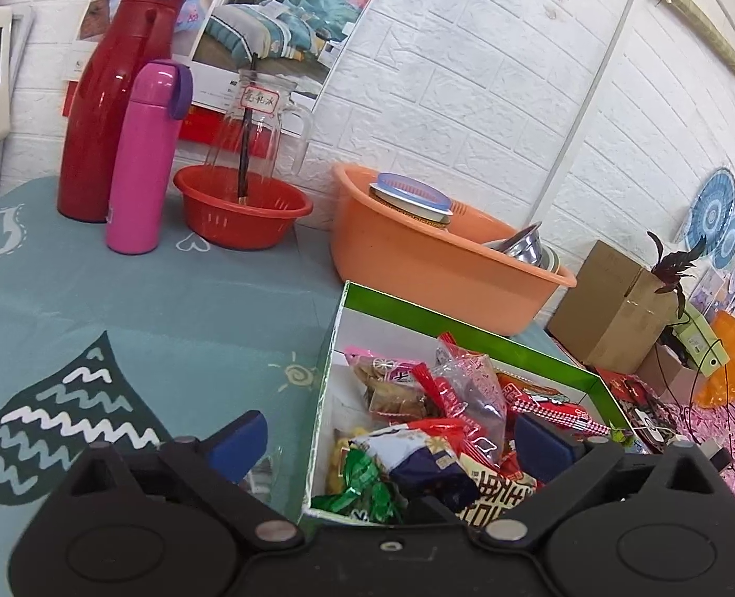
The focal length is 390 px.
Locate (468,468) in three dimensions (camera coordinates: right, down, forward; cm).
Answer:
(5.0, 8.5, 17.9)

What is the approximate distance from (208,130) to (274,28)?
166 mm

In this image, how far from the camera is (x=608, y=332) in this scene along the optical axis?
2.309 ft

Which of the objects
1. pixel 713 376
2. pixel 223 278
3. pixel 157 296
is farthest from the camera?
pixel 713 376

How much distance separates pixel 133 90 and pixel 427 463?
0.381 meters

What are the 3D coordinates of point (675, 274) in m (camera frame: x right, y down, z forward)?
(0.664, -0.065, 0.656)

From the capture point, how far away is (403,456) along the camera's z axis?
0.513 feet

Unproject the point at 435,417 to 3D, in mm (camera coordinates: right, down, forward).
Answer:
(38, 66, 210)

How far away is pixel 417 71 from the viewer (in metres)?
0.514

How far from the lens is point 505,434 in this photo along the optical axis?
0.220m

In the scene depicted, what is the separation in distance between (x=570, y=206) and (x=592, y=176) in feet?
0.273

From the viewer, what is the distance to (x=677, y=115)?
24.48 inches

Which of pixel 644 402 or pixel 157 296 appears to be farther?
pixel 644 402

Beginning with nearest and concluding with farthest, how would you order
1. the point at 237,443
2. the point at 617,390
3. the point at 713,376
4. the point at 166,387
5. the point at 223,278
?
the point at 237,443
the point at 166,387
the point at 223,278
the point at 617,390
the point at 713,376

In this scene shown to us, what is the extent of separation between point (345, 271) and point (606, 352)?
63.0 centimetres

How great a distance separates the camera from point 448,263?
396mm

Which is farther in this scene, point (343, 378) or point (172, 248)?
point (172, 248)

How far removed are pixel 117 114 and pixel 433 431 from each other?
0.441 meters

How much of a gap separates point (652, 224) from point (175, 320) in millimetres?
1010

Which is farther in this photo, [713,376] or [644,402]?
[713,376]

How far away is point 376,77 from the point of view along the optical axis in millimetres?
510

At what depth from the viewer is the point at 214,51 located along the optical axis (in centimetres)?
41.7

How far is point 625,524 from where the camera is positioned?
0.155 ft
